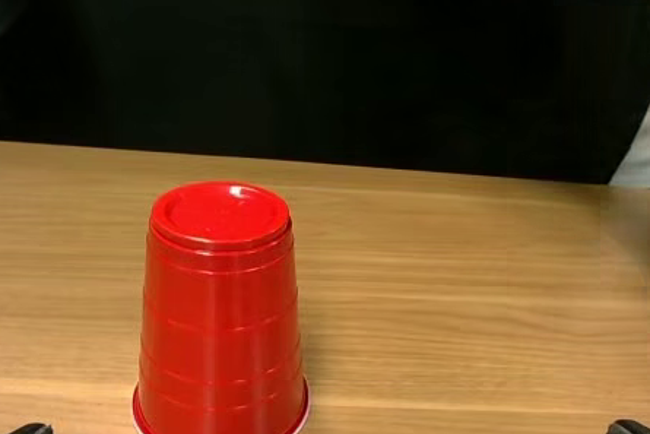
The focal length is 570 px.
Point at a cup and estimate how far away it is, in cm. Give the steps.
Location: (221, 401)
Endpoints: (142, 325), (297, 325)
Apparent span = 297 - 142 = 155 px
Physical span: about 7.1 cm
Distance = focal length * physical span / apparent span = 570 * 7.1 / 155 = 26.1 cm
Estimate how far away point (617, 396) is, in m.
0.339
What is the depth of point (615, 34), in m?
0.600
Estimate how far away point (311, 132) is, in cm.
66.6
